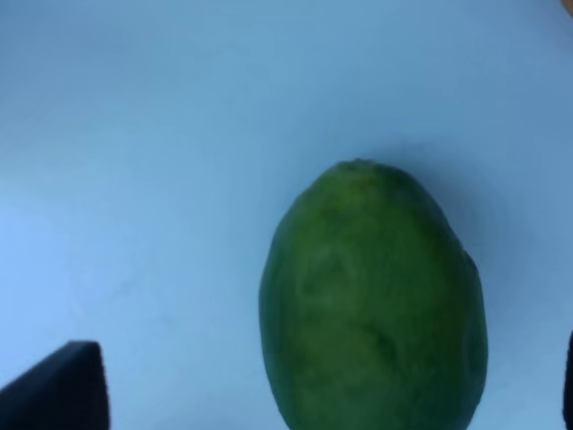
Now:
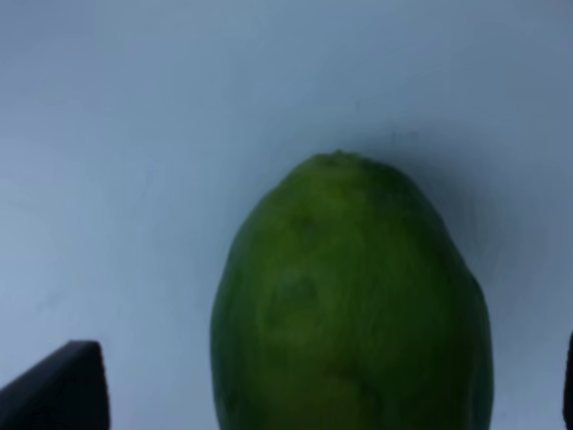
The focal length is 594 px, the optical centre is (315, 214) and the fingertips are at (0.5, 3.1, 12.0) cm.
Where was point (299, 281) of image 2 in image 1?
[329, 257]
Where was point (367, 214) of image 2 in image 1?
[380, 205]
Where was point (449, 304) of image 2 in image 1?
[443, 271]
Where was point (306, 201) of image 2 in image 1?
[332, 197]
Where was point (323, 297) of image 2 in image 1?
[347, 268]
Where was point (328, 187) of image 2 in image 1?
[349, 186]
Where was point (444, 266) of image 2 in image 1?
[440, 241]
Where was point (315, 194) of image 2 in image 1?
[339, 191]
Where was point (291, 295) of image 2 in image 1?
[323, 268]
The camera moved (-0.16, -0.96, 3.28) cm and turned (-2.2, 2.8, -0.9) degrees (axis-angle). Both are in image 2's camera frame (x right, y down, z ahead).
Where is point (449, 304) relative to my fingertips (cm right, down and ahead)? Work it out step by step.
In image 1: (443, 271)
Lens distortion: small
Corrected for the turn = (443, 271) rotated by (2.2, -2.8, 0.9) degrees = (412, 249)
Shift in y = 249 - 304 = -55 px
Pixels from centre = 249 - 214 = 35 px
Depth = (focal length * move down - pixels from centre * move ahead) / shift = (594 * (-0.96) - 35 * 3.28) / (-55) = (-570.24 - 114.8) / (-55) = -685.04 / (-55) = 12.5 cm
Right of the camera = (x - centre x) * depth / focal length = (449 - 315) * 12.5 / 594 = 2.8 cm
Down from the camera = (y - centre y) * depth / focal length = (304 - 214) * 12.5 / 594 = 1.9 cm
Offset = (right, down, depth) - fingertips = (2.8, 1.9, 12.5) - (0.5, 3.1, 12.0) = (2.3, -1.2, 0.5) cm
Would closing now pinch that exact spot? maybe
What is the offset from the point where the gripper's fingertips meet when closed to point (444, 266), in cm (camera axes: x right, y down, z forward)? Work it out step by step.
In image 1: (440, 241)
Lens distortion: small
Corrected for the turn = (440, 241) rotated by (2.2, -2.8, 0.9) degrees = (410, 220)
Shift in y = 220 - 266 = -46 px
Pixels from centre = 220 - 214 = 6 px
Depth = (focal length * move down - pixels from centre * move ahead) / shift = (594 * (-0.96) - 6 * 3.28) / (-46) = (-570.24 - 19.68) / (-46) = -589.92 / (-46) = 12.8 cm
Right of the camera = (x - centre x) * depth / focal length = (444 - 315) * 12.8 / 594 = 2.8 cm
Down from the camera = (y - centre y) * depth / focal length = (266 - 214) * 12.8 / 594 = 1.1 cm
Offset = (right, down, depth) - fingertips = (2.8, 1.1, 12.8) - (0.5, 3.1, 12.0) = (2.3, -2.0, 0.8) cm
Would closing now pinch that exact spot? no
